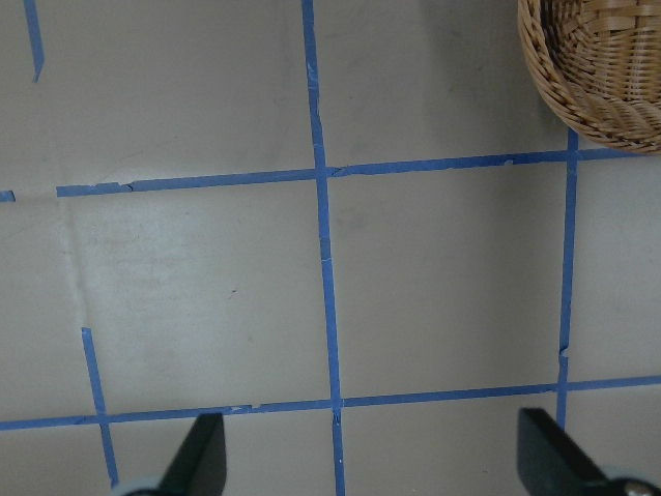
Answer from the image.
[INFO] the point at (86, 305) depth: 0.478 m
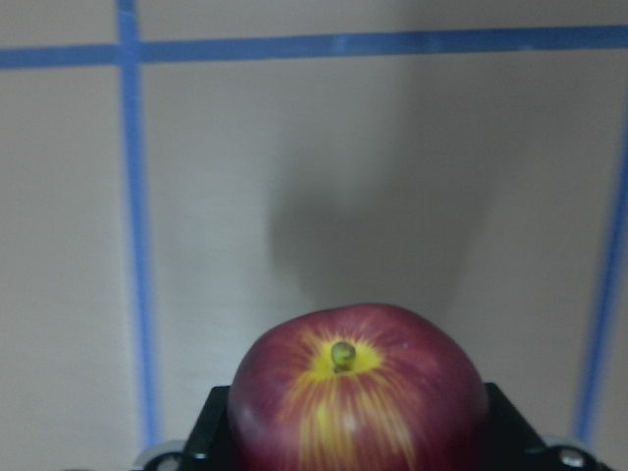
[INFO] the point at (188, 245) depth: 0.231 m
